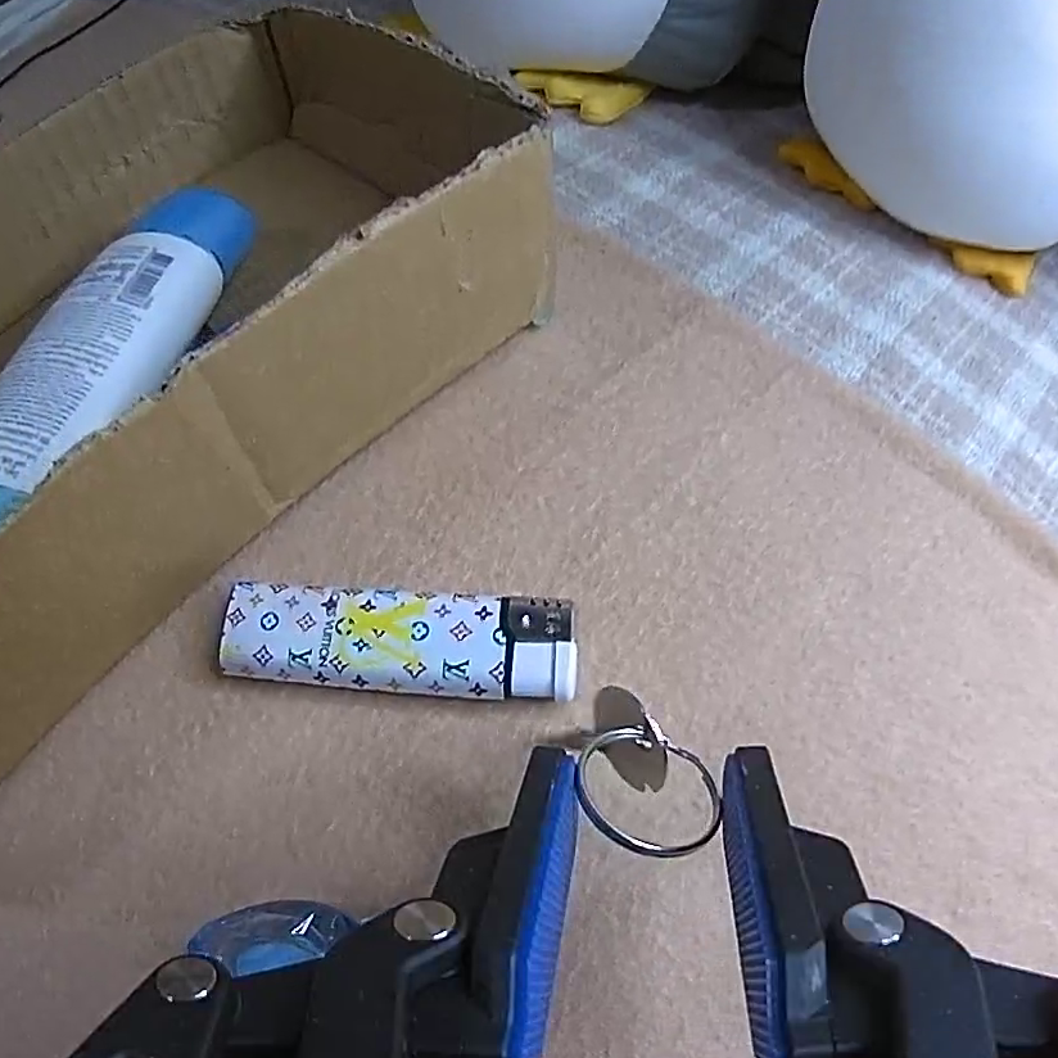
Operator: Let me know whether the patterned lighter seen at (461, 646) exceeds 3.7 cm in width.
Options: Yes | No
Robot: No
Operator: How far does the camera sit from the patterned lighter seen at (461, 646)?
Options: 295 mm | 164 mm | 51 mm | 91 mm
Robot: 164 mm
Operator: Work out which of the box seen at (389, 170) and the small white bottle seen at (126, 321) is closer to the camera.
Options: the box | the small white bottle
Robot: the small white bottle
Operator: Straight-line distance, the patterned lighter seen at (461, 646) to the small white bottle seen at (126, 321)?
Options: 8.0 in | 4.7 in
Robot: 4.7 in
